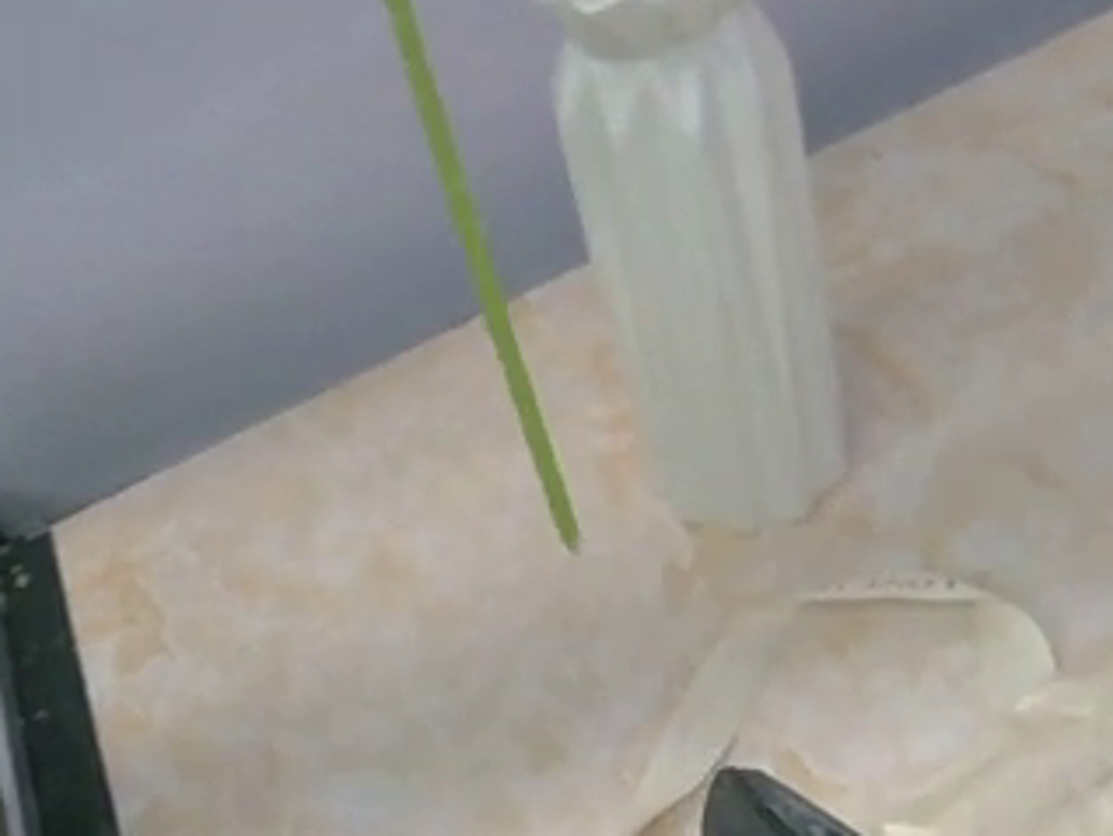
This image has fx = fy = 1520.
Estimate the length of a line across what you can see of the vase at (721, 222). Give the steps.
Real span ~ 7.7 cm
Edge pixels: (589, 246), (813, 207)
Span in the image = sqrt((813 - 589)**2 + (246 - 207)**2) = 227 px
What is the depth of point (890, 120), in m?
0.748
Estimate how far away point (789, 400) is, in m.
0.567
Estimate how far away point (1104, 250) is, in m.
0.649
